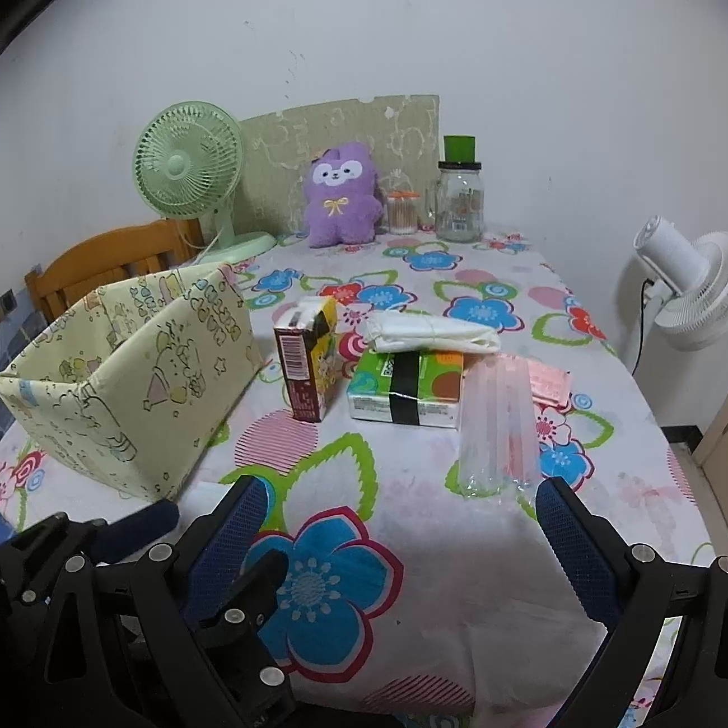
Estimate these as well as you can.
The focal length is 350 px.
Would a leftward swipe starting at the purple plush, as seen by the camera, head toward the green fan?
Yes.
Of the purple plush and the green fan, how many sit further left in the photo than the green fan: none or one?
None.
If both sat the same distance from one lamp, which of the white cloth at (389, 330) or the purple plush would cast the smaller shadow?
The white cloth.
